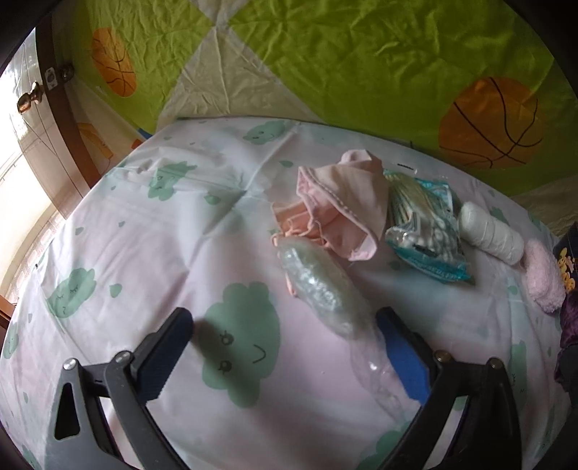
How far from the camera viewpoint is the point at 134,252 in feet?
0.460

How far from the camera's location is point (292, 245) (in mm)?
109

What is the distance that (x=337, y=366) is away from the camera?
98 millimetres

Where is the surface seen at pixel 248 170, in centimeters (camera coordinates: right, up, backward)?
(-3.1, 7.0, -19.2)

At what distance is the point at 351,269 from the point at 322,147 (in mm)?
149

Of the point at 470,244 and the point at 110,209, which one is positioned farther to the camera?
the point at 110,209

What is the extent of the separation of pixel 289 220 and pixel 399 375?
105 millimetres

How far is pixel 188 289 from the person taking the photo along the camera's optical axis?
12.3 centimetres

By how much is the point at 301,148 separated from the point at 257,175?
0.216 feet

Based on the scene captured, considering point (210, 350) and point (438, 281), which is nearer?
point (210, 350)

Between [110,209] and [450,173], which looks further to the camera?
[450,173]

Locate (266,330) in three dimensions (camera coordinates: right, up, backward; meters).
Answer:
(-0.008, -0.044, -0.109)

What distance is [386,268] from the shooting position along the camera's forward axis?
130 millimetres

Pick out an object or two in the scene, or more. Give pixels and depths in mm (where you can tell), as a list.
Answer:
- crumpled clear plastic bag [322, 286]
- cotton swab pack [423, 223]: 114 mm
- pink cloth [343, 202]: 126 mm
- white roll [491, 231]

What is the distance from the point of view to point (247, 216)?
15.6 cm

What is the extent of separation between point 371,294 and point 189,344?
0.107 meters

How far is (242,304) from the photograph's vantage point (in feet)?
0.383

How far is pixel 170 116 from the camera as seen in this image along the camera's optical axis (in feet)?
0.933
